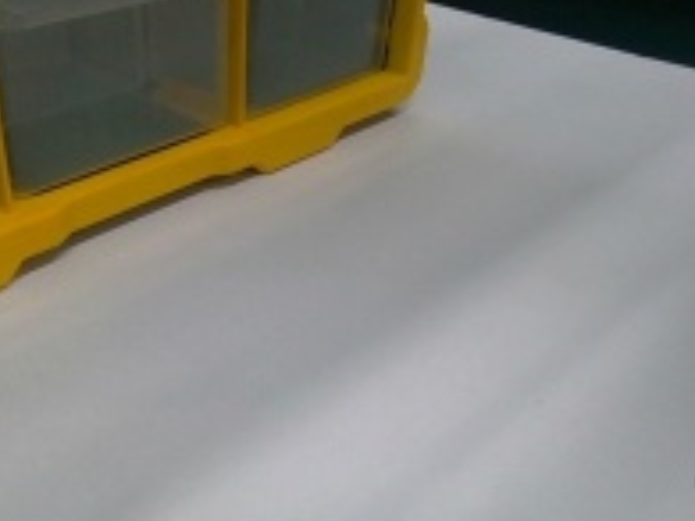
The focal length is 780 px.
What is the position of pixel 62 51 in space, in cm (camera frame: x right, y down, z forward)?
(-10.4, -7.6, 27.5)

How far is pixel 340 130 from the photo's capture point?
40.5 centimetres

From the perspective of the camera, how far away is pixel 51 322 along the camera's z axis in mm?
266

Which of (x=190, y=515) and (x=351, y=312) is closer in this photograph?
(x=190, y=515)

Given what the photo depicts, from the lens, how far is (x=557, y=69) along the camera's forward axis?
540 millimetres

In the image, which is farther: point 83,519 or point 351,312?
point 351,312

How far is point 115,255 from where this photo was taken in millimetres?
305

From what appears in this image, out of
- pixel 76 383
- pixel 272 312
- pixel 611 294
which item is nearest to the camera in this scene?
pixel 76 383

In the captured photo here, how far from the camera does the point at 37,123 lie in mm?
280

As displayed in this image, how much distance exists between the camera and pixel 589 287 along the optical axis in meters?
0.32

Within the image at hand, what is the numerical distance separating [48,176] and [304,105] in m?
0.14

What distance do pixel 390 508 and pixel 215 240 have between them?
0.480 ft

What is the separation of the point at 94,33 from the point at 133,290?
9.7 centimetres

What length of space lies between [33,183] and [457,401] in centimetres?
17.6

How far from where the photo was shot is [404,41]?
17.04 inches

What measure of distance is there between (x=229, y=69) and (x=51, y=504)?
0.21 meters

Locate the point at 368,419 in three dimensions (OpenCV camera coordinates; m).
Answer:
(0.006, 0.050, 0.246)

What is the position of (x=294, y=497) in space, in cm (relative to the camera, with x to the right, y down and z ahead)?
(-1.5, 6.7, 21.6)

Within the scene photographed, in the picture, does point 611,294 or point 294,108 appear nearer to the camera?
point 611,294

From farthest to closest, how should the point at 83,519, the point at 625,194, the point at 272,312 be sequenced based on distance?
the point at 625,194 → the point at 272,312 → the point at 83,519

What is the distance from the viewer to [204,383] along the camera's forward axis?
9.83 inches

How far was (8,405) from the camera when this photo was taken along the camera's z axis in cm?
23.1

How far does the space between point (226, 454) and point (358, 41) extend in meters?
0.26
